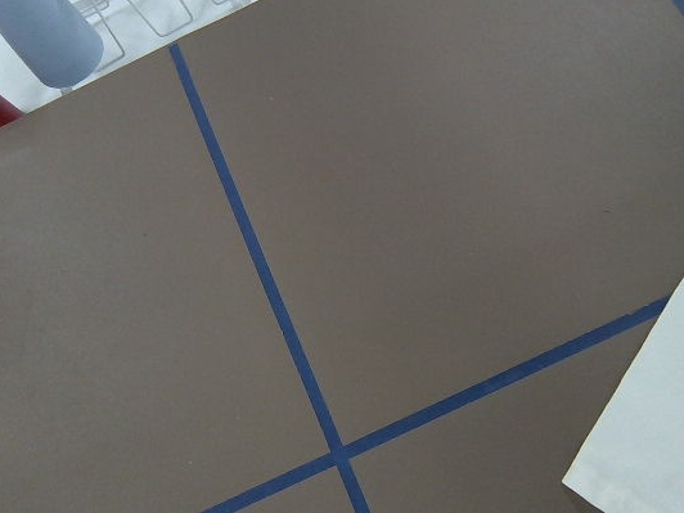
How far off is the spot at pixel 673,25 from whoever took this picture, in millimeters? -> 485 mm.
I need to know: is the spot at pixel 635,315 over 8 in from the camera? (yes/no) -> Yes.
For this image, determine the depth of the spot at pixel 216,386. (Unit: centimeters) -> 46.3 cm.
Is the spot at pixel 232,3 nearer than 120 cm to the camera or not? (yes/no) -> Yes.
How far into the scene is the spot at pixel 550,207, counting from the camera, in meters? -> 0.459 m.
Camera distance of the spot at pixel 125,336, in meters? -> 0.489 m.
